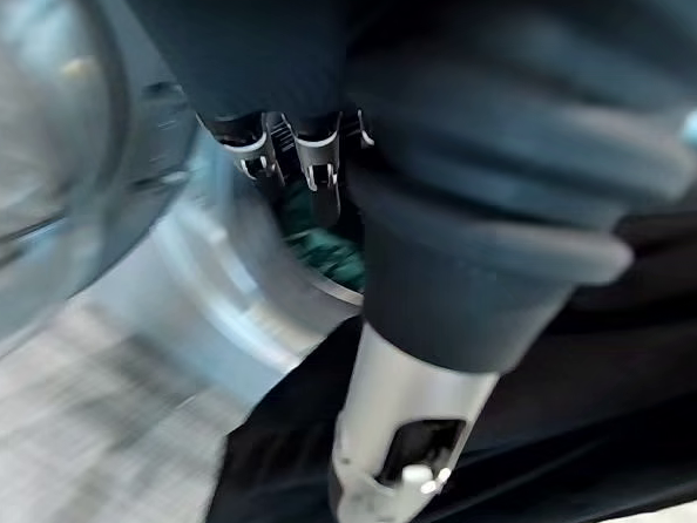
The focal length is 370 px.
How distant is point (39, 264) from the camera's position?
0.914 feet

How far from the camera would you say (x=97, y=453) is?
0.490 m

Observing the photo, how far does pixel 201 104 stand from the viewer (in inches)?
3.40

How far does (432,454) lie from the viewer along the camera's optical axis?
0.082 metres

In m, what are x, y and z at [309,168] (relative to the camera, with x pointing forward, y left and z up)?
(0.145, 0.015, 0.036)

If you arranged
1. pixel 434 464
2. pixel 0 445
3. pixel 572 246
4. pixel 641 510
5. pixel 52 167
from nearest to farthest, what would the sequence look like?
pixel 572 246
pixel 434 464
pixel 641 510
pixel 52 167
pixel 0 445

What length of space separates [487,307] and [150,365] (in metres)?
0.644

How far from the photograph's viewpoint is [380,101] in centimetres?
6.2

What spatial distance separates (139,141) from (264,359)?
30.6 cm

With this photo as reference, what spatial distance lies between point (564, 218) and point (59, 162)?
29.7 centimetres

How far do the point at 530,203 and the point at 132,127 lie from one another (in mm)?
287

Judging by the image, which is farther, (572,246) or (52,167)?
(52,167)

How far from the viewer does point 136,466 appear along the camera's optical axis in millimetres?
504

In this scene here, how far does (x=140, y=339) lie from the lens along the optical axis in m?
0.579

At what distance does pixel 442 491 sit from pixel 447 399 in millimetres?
83

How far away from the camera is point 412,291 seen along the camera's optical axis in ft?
0.245

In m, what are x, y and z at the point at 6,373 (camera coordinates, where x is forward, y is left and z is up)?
(0.485, 0.454, -0.149)

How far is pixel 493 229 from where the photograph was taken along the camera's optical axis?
6.1 centimetres

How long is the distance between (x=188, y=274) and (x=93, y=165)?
0.644 ft

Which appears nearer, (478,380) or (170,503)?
(478,380)

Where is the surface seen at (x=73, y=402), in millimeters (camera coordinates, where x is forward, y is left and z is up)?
(507, 382, -197)

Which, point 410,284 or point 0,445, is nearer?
point 410,284

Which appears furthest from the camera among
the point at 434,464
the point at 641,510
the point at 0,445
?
the point at 0,445
